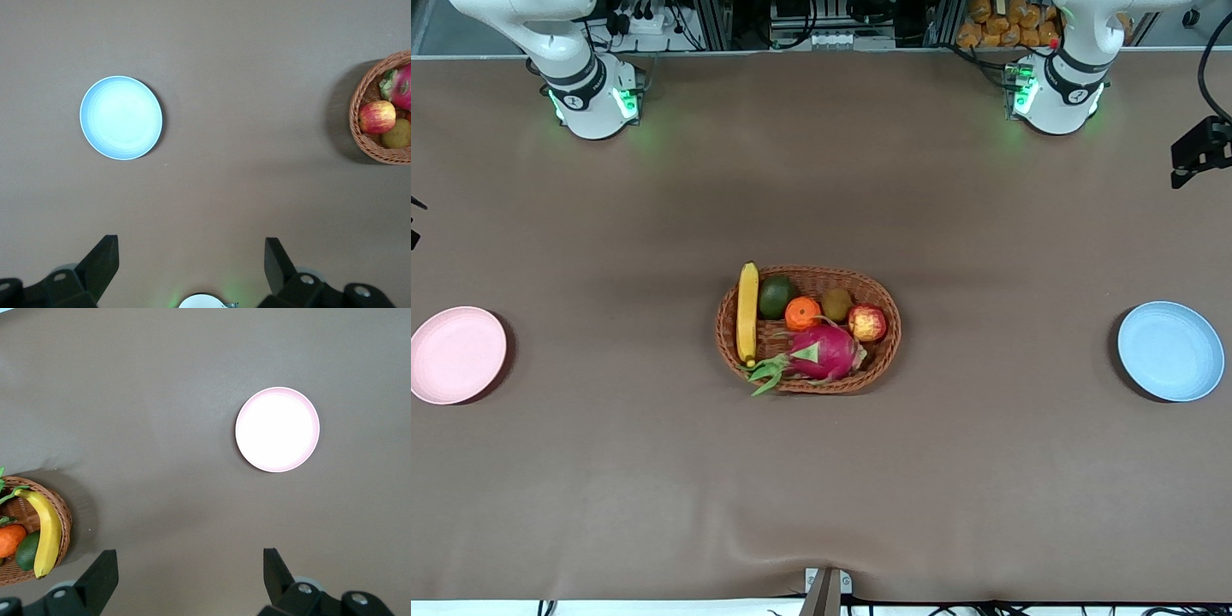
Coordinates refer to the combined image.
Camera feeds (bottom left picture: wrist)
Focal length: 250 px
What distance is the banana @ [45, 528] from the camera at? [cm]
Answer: 54.6
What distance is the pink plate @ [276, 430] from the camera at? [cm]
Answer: 59.5
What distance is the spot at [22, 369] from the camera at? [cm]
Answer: 57.3
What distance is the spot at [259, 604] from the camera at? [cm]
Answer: 65.3
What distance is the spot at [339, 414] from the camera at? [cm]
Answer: 59.8
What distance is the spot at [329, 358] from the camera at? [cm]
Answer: 58.2
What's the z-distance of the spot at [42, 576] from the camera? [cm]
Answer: 51.5
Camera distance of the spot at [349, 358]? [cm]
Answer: 58.3
